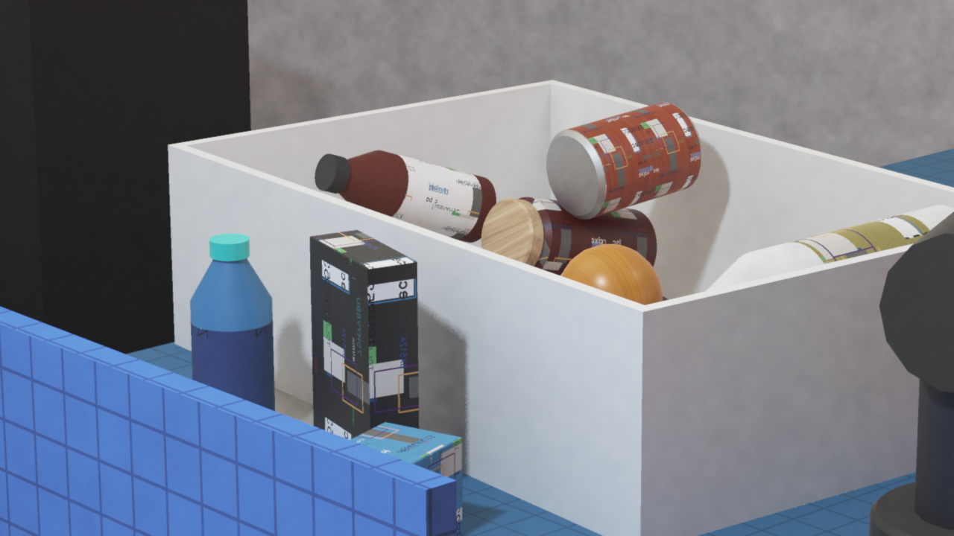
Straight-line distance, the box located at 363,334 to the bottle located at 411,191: 1 ft.
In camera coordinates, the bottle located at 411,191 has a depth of 8 ft.
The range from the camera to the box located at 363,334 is 7 ft.
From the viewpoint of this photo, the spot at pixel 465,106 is 9 ft away.
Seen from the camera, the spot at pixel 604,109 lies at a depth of 9 ft.
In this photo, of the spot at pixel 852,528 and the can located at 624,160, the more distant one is the can located at 624,160.
